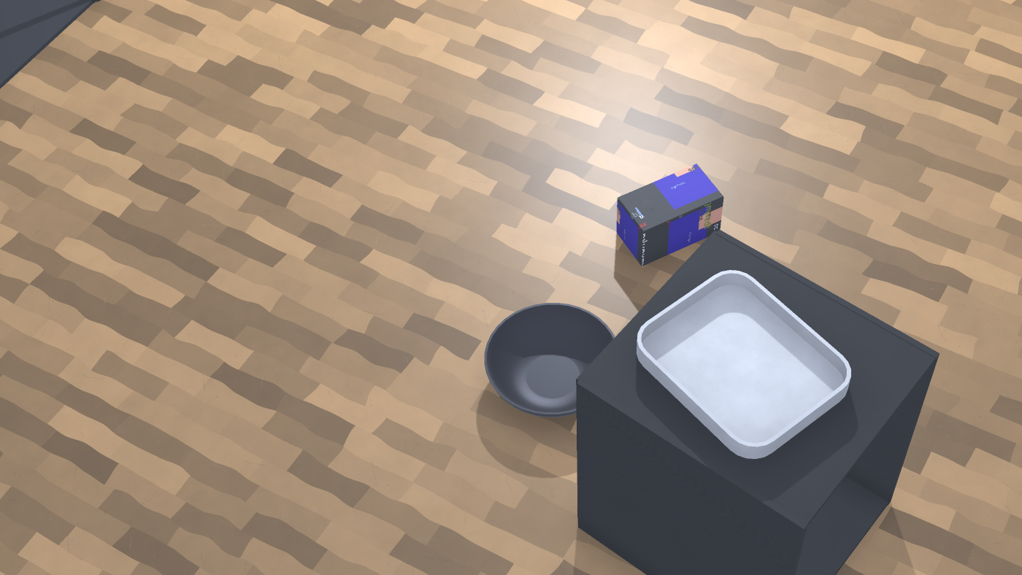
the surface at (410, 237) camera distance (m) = 2.0
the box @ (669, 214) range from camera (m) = 1.9
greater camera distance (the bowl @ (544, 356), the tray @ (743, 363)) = bowl
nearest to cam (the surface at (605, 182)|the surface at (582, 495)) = surface at (582, 495)
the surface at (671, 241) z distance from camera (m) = 2.0
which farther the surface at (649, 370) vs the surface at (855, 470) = surface at (855, 470)
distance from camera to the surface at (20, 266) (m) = 2.0
